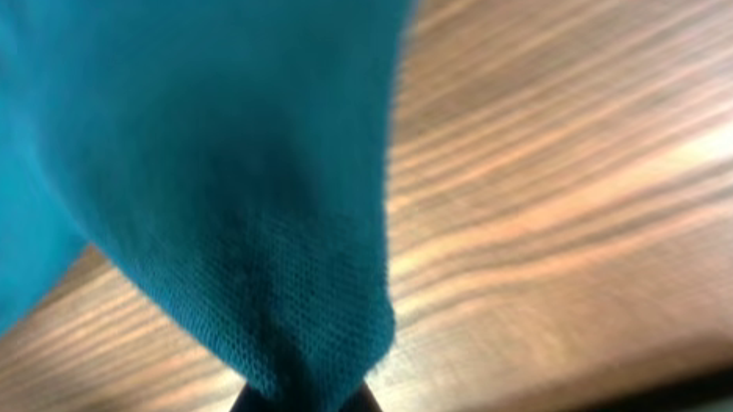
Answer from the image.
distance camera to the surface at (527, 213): 0.269 metres.
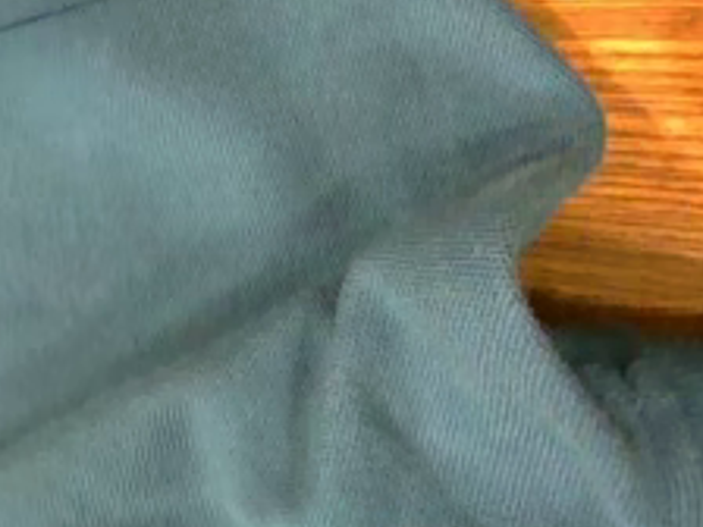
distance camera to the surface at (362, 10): 0.197 metres.
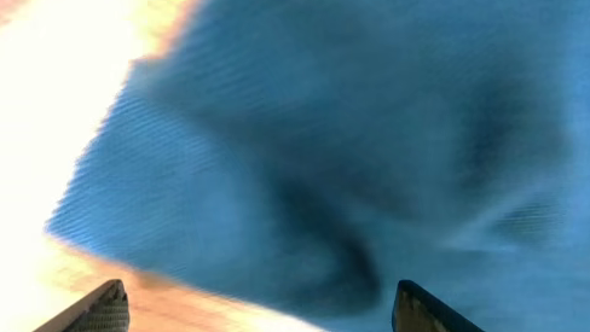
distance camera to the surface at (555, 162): 0.111 metres.
